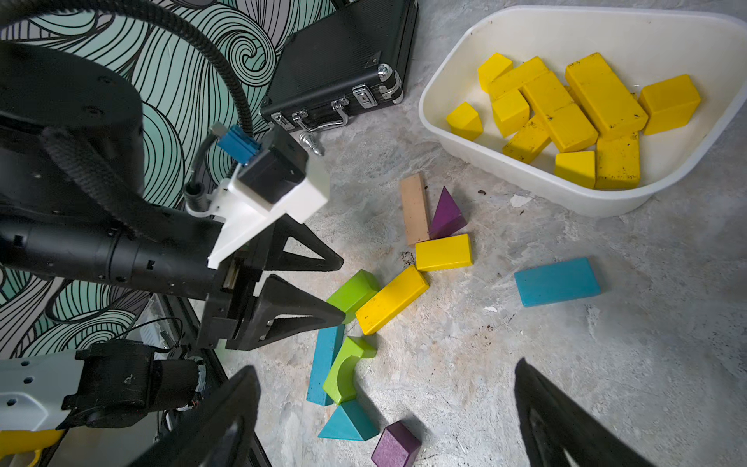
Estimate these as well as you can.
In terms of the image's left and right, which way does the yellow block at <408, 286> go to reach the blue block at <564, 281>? right
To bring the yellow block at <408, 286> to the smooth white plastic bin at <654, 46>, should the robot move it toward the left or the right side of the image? right
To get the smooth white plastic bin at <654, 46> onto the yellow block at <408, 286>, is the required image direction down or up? down
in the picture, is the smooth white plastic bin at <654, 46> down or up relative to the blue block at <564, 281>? up
